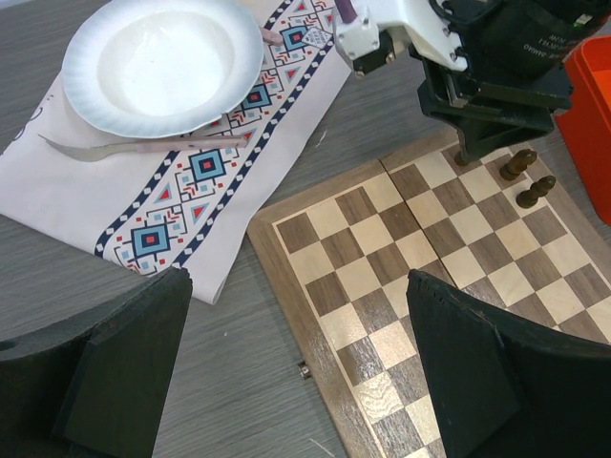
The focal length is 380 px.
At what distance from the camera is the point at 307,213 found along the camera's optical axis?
34.6cm

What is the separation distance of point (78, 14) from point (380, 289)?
491 millimetres

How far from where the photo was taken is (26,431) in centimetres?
6.4

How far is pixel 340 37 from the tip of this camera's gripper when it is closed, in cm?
14.0

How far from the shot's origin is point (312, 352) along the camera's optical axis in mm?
308

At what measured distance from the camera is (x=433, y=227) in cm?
33.9

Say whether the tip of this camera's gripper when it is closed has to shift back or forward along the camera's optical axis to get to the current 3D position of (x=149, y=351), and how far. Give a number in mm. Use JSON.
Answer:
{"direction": "back", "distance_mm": 40}

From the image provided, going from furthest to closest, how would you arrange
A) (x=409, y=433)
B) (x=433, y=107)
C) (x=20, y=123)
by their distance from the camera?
(x=20, y=123)
(x=409, y=433)
(x=433, y=107)

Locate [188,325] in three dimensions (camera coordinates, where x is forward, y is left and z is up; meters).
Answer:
(0.339, 0.107, -0.086)

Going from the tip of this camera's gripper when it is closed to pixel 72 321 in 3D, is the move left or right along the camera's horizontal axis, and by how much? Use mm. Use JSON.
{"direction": "left", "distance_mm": 54}

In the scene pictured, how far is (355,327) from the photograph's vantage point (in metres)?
0.31

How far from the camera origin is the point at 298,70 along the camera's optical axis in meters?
0.43

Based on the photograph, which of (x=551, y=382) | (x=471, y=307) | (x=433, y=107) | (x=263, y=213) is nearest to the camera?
(x=551, y=382)

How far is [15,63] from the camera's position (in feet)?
1.44

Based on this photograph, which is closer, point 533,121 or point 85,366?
point 85,366

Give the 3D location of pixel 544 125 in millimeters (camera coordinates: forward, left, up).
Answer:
(252, -162, 72)

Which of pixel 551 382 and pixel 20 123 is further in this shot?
pixel 20 123

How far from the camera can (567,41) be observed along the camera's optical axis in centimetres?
19.9

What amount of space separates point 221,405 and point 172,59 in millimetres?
363

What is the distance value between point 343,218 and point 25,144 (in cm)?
34.3

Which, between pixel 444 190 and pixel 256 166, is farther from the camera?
pixel 256 166

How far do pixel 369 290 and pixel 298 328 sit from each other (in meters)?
0.07

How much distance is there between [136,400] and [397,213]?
282mm

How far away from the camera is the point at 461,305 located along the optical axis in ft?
0.33

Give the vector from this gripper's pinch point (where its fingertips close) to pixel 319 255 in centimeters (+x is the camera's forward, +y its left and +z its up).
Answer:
(18.4, -1.5, -0.3)

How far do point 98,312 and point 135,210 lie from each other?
30.0 centimetres

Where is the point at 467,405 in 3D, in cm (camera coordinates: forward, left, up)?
(9.7, -4.2, -4.6)
